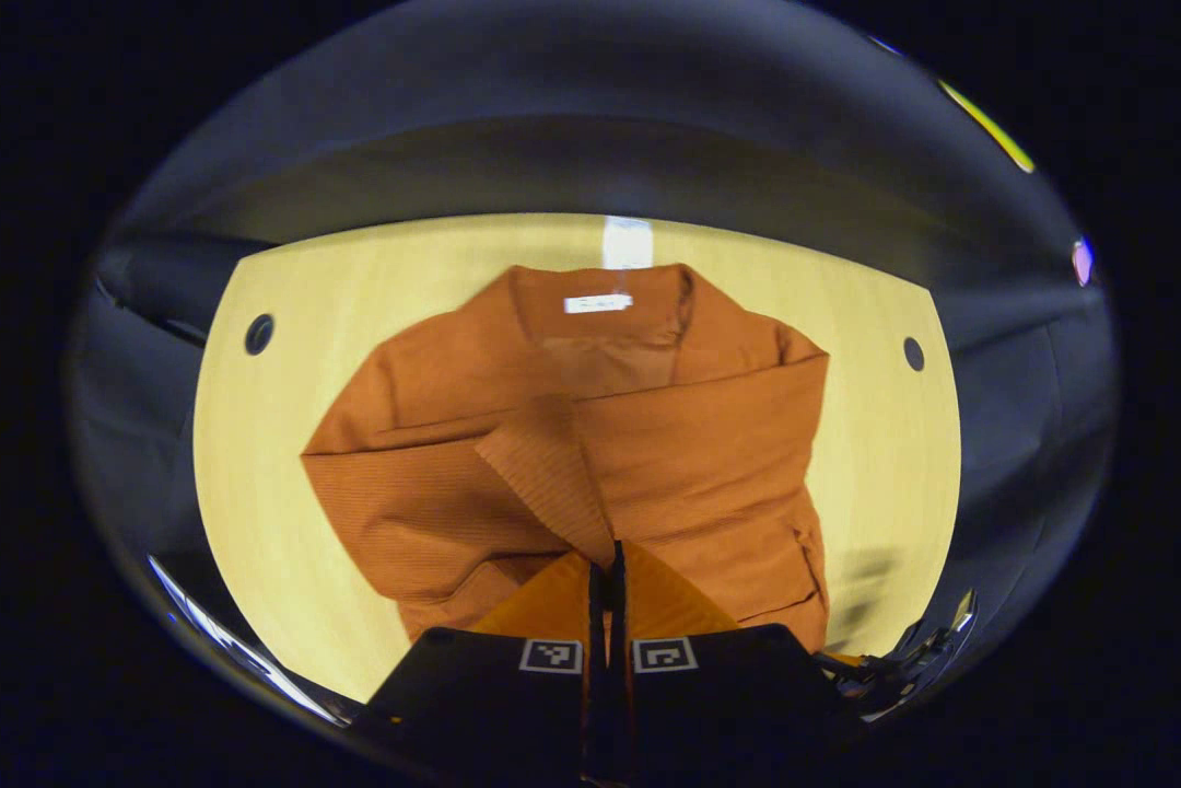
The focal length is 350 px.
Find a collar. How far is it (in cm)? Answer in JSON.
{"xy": [597, 301], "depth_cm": 29.1}
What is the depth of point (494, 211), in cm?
29.0
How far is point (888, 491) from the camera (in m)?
0.32
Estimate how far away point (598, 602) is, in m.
0.09
